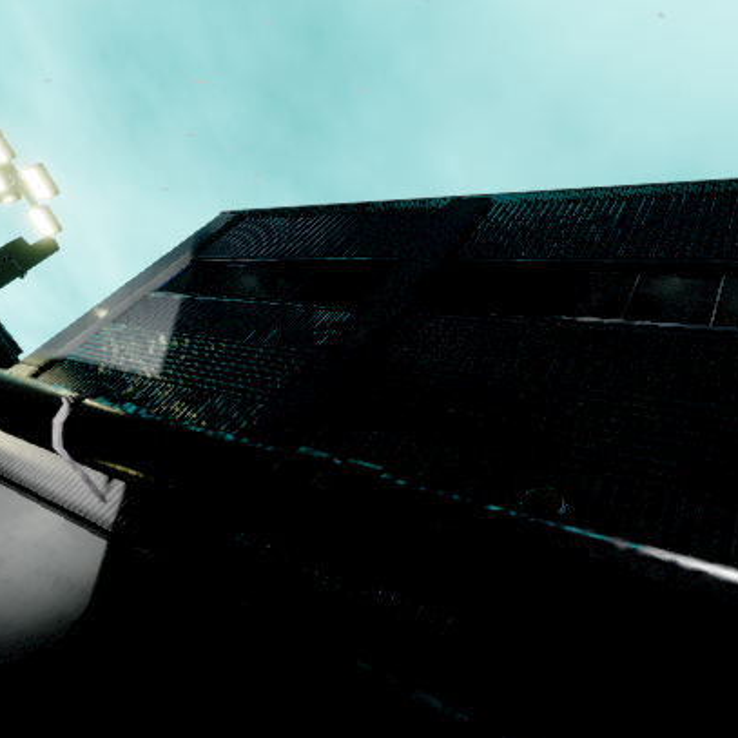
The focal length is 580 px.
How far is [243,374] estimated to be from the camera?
10.6 meters

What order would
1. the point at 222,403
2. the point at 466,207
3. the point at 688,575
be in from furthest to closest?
the point at 466,207 → the point at 222,403 → the point at 688,575

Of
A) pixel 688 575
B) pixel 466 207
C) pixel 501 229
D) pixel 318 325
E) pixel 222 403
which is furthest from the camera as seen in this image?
pixel 466 207

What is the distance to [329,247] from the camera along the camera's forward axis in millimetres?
13921

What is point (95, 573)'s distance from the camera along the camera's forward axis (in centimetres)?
772

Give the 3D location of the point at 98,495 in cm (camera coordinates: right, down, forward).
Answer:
(-415, 192, 872)

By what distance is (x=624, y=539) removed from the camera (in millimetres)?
4429

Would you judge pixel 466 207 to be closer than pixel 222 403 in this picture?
No

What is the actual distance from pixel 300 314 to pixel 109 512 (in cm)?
516

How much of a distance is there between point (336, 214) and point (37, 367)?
8277 millimetres

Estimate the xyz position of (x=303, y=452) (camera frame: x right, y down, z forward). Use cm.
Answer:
(-69, 85, 599)

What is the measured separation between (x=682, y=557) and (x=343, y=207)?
1275cm

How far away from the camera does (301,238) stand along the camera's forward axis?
48.8 feet

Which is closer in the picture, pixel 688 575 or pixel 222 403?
pixel 688 575

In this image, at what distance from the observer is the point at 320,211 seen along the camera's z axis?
15.8 metres

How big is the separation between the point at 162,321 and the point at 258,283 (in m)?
2.42

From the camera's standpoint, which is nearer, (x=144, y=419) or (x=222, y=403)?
(x=144, y=419)

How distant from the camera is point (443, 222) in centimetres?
1266

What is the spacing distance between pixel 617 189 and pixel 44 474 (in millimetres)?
11882

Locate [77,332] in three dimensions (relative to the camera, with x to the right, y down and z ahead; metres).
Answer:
(-7.16, -0.91, 13.84)

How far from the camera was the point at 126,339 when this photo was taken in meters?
13.2

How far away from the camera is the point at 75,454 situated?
798cm

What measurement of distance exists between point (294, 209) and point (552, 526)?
1341 centimetres
